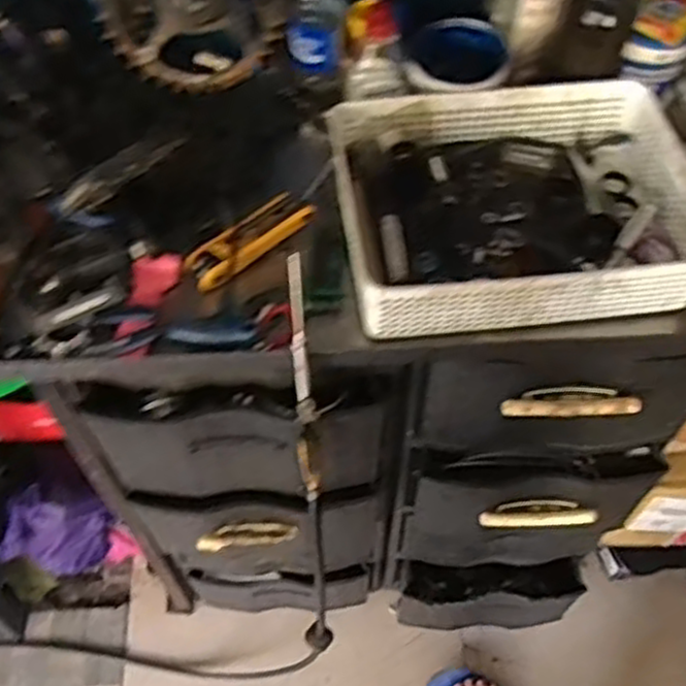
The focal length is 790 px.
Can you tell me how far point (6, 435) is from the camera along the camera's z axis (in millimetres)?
1298

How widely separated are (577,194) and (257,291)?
0.34 m

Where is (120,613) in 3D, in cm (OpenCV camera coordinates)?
(-40.2, 48.8, 142.0)

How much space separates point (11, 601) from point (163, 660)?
0.923 ft

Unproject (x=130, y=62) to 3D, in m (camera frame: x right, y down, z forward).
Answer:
(-0.159, -0.210, 0.606)

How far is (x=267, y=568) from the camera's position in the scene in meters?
1.27

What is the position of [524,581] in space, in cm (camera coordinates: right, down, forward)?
(31.4, 41.2, 134.5)

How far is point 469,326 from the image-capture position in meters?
0.71

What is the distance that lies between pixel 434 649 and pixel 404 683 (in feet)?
0.26

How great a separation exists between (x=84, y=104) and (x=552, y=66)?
1.604 feet

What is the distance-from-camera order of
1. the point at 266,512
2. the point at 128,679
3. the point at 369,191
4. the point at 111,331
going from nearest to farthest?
the point at 111,331 → the point at 369,191 → the point at 266,512 → the point at 128,679

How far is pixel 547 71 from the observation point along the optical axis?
863 millimetres

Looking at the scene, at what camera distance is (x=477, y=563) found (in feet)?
4.21

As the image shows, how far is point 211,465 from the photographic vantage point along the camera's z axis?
83.7cm

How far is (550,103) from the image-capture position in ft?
2.71

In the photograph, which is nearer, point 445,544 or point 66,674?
point 445,544

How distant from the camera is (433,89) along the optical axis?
31.64 inches

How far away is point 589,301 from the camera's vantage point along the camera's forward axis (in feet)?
2.34

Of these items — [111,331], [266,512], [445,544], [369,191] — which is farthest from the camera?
[445,544]

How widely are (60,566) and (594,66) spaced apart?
107.8 cm

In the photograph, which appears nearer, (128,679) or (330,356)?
(330,356)

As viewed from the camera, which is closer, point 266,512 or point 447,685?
point 266,512

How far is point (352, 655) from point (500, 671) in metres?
0.26
